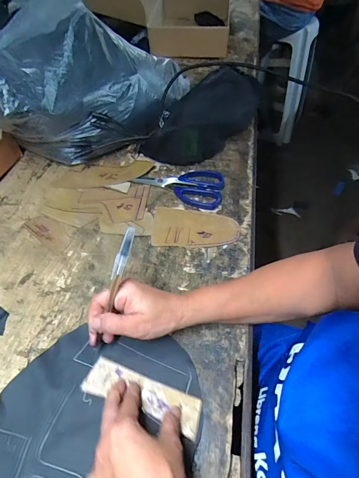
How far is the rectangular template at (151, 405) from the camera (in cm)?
34.1
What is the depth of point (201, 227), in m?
0.482
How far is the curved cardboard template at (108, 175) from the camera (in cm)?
55.4
